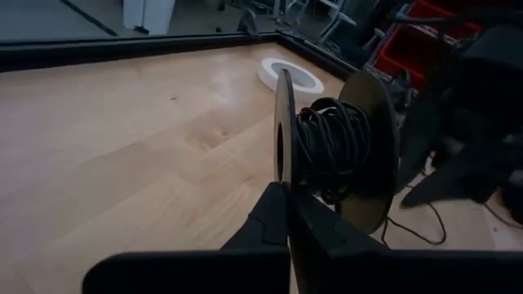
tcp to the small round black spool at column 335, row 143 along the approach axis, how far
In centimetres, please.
0.9 centimetres
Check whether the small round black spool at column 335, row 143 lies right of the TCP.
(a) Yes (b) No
(a)
